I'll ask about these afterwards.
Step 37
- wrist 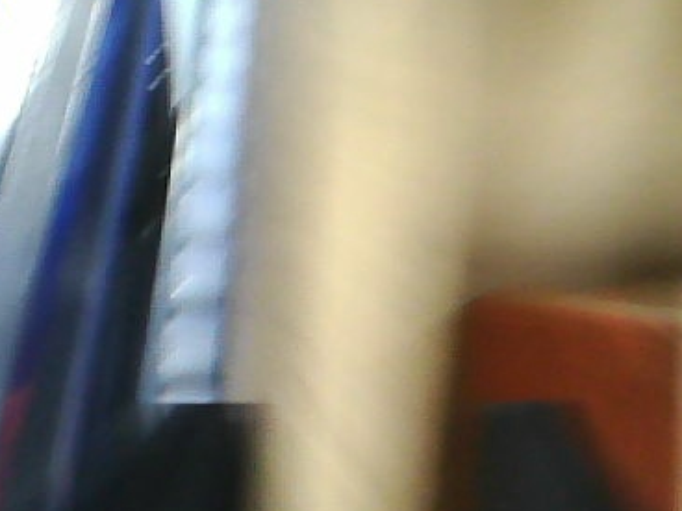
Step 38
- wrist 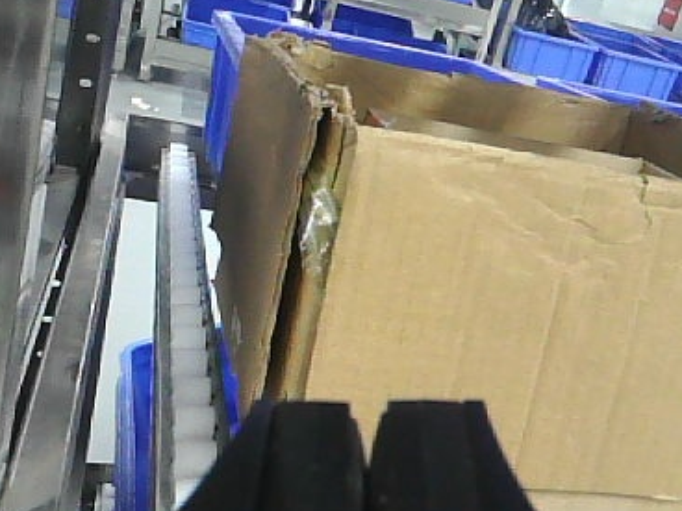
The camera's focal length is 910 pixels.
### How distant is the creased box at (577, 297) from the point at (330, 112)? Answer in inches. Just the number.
5.2

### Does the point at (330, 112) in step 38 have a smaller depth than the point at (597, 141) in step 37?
no

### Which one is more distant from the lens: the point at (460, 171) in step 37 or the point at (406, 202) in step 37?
point at (460, 171) in step 37

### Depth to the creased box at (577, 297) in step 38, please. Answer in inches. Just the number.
15.5

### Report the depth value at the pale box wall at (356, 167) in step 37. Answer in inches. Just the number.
7.7

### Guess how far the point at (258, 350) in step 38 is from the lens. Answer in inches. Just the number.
16.1

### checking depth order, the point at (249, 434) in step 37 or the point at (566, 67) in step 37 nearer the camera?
point at (249, 434) in step 37

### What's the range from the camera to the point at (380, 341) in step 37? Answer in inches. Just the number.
7.9

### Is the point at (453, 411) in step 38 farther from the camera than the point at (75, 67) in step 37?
no

